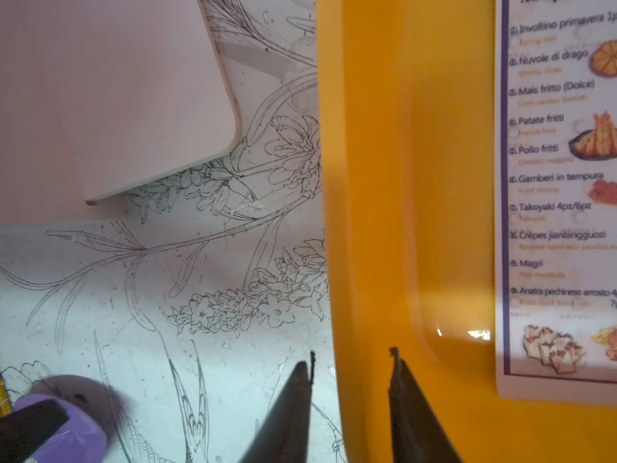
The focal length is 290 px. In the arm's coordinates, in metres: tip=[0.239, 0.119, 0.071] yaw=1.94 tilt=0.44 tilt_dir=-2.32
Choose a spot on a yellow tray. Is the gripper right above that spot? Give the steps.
Yellow tray: at (403, 19)
Going straight down, the gripper lands at: (350, 379)
Offset right in the image: about 0.013 m
Offset up in the image: about 0.136 m
Image right, in the arm's axes = (cos(yaw), sin(yaw)) = (cos(1.94), sin(1.94)) = (-0.361, 0.933)
Image up, in the arm's axes = (-sin(yaw), cos(yaw)) = (-0.933, -0.361)
Move = offset right * image right + offset up * image up = 0.013 * (-0.361, 0.933) + 0.136 * (-0.933, -0.361) = (-0.132, -0.037) m
Goal = tip + move = (0.239, 0.119) + (-0.132, -0.037) = (0.107, 0.082) m
Length of the move = sqrt((-0.132)^2 + (-0.037)^2) = 0.137 m
Lined up (within 0.02 m)? 0.137 >= 0.02, so no
